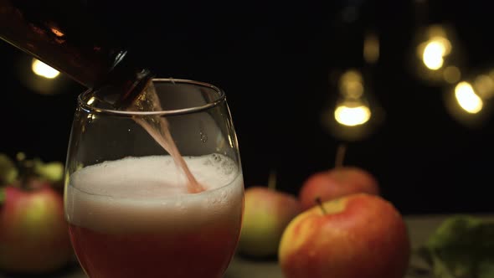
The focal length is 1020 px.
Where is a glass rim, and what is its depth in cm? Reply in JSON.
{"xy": [162, 111], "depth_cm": 46.9}
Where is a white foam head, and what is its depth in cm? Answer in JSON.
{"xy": [152, 194], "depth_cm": 47.9}
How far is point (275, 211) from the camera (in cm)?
65.6
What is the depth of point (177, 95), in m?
0.519
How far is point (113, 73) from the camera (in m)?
0.482
